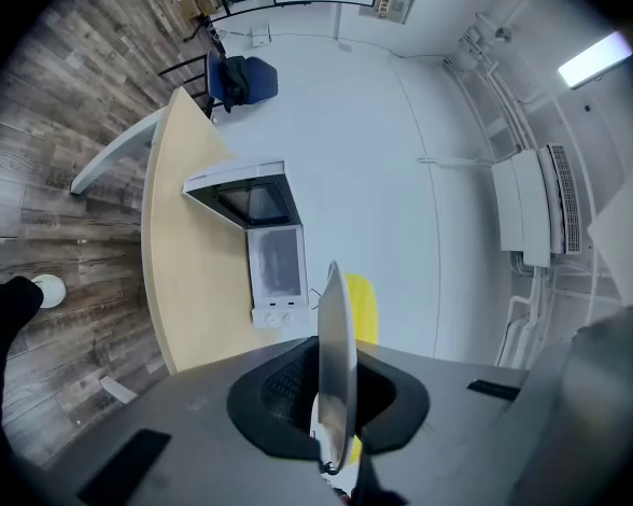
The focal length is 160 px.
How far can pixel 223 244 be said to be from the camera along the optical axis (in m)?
0.460

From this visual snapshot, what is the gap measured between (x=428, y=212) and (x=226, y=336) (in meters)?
1.530

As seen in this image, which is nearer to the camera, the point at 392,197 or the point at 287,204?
the point at 287,204

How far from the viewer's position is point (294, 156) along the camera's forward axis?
1.136 m

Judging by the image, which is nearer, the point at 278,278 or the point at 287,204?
the point at 287,204

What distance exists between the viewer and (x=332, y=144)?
114.0cm

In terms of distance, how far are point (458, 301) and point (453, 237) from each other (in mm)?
607

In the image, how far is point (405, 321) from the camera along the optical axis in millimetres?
1181

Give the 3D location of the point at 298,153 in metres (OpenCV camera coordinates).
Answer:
(-0.137, -0.765, 1.137)

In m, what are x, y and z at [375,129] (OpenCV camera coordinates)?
(0.491, -1.045, 1.143)

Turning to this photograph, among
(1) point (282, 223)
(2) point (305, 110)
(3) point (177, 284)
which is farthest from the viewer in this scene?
(2) point (305, 110)

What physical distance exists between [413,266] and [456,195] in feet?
2.693

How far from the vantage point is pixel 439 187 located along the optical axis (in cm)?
116.6

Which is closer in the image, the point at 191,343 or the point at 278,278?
the point at 191,343

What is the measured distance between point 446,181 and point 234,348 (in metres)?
1.869

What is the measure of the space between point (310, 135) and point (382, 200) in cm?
77.1

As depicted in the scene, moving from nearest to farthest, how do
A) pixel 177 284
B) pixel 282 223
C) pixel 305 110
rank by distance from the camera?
1. pixel 177 284
2. pixel 282 223
3. pixel 305 110

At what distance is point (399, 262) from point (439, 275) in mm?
422

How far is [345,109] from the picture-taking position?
3.718ft

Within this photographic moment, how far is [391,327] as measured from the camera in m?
1.180

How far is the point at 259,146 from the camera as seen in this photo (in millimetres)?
1129

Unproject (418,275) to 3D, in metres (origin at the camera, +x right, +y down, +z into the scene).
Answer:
(0.818, 0.175, 1.175)

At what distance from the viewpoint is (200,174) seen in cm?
28.9
